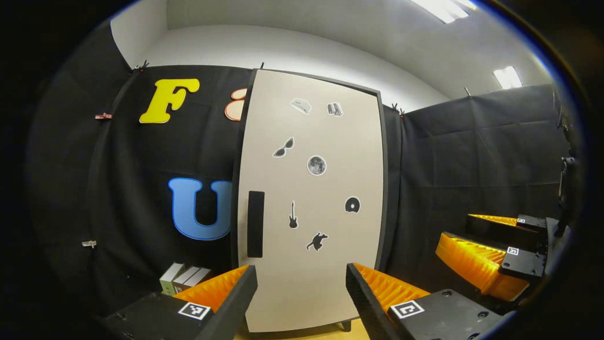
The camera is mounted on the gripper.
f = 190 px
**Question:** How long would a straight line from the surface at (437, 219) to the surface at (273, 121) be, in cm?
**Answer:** 54.1

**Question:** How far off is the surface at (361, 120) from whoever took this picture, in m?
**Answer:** 0.287

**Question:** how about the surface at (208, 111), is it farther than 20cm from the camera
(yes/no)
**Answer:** Yes

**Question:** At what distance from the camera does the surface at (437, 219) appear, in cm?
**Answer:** 43.4

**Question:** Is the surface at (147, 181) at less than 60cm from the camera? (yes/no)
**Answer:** Yes

